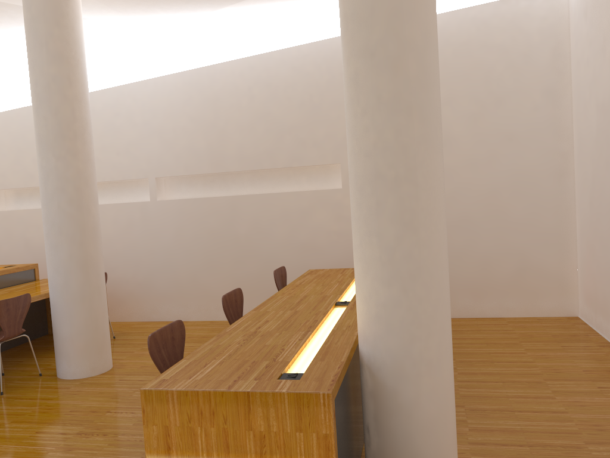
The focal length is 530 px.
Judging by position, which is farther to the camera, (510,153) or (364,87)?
(510,153)

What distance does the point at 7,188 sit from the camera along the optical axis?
6.38 m

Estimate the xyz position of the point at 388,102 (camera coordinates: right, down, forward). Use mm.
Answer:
(345, -523, 2191)

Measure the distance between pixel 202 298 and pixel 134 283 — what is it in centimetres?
84

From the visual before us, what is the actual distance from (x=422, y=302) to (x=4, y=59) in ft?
20.8

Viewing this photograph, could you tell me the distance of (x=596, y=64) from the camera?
14.0 ft

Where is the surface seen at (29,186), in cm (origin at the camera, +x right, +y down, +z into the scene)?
(-329, -51, 632)

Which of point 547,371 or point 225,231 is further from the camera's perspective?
point 225,231

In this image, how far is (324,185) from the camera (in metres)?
5.77

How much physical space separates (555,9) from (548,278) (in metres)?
2.54

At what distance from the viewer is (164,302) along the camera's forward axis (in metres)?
6.04

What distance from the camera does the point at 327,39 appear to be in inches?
214

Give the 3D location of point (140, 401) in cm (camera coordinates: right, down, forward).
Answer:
(-112, 117, 359)

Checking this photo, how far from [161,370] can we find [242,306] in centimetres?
123

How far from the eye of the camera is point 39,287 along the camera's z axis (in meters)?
5.17

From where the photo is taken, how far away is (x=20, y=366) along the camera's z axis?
4.61 meters

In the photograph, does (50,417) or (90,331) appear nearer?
(50,417)

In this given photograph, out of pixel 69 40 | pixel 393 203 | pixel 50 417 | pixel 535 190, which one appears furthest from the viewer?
pixel 535 190

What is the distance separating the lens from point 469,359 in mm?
4041

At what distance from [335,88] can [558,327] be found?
3.13 metres

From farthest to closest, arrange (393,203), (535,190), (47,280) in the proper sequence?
(47,280), (535,190), (393,203)

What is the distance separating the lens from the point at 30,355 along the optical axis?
494 centimetres

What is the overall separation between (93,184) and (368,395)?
2.95m
